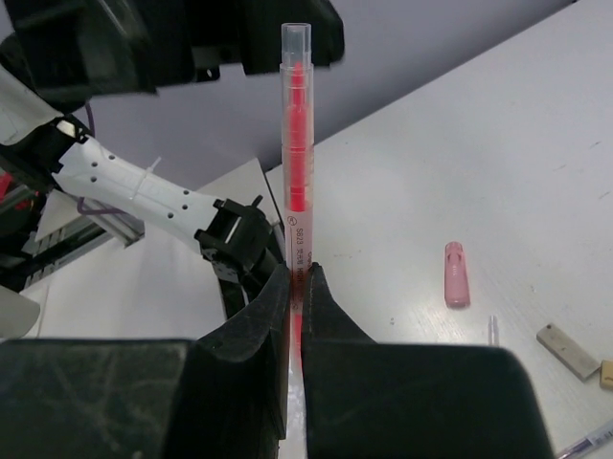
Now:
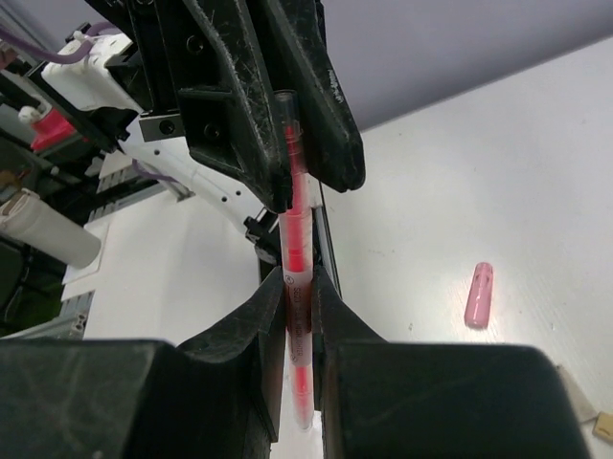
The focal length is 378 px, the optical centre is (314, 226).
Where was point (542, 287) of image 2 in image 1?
[514, 253]
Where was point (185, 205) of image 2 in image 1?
[134, 248]
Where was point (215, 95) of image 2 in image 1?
moved
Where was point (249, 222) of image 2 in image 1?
[200, 235]
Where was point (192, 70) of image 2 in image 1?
moved
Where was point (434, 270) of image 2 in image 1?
[404, 259]
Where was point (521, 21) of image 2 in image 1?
[438, 28]
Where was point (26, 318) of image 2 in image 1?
out of view
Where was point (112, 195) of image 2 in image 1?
[50, 257]
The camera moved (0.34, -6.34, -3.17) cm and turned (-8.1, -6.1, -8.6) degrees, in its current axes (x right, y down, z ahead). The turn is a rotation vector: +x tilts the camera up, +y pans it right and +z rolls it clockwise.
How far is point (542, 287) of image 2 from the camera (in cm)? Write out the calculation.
Match in image 1: (514, 253)
Lens distortion: small
With the camera's turn undone = (514, 253) rotated by (8.1, 6.1, 8.6) degrees = (565, 234)
Shift in y = 234 - 287 = -53 px
Pixels from centre = 234 - 226 = 8 px
Depth = (focal length × move down - pixels from centre × move ahead) / shift = (378 × (-6.34) - 8 × (-3.17)) / (-53) = (-2396.52 - (-25.36)) / (-53) = -2371.16 / (-53) = 44.7 cm
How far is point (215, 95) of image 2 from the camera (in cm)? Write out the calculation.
Match in image 1: it moved, so can't triangulate
Depth ≈ 11.6 cm
